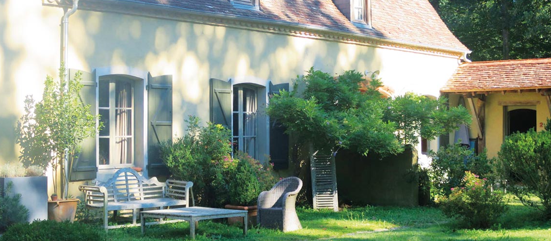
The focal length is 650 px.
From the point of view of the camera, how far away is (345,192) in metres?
13.7

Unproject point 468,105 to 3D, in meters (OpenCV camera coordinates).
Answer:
(5.45, -0.42, 18.37)

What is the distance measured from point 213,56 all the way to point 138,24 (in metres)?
1.61

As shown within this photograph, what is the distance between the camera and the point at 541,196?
10068 millimetres

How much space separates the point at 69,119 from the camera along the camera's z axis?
939 cm

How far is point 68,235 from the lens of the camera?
20.5 ft

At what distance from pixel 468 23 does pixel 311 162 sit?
1618 centimetres

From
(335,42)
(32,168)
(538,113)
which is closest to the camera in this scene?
(32,168)

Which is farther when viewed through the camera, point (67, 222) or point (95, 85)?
point (95, 85)

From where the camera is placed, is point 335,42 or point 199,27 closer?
point 199,27

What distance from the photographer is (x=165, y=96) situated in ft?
36.6

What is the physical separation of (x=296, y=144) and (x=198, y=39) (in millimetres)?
3153

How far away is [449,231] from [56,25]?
6.63m

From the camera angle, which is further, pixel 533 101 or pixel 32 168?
pixel 533 101

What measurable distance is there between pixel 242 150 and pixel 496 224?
5.05 meters

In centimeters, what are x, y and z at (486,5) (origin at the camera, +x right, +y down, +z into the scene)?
(835, -456, 2576)

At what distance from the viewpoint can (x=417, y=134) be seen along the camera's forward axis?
555 inches

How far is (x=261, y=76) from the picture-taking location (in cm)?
1284

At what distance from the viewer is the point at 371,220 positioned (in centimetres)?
1088

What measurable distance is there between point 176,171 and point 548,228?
5816 mm

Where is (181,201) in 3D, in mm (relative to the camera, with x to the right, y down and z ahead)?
(-1420, 1227, 9804)

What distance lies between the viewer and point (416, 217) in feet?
36.6

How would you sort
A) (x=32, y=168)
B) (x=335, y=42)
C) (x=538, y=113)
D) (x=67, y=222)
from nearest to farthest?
(x=67, y=222), (x=32, y=168), (x=335, y=42), (x=538, y=113)
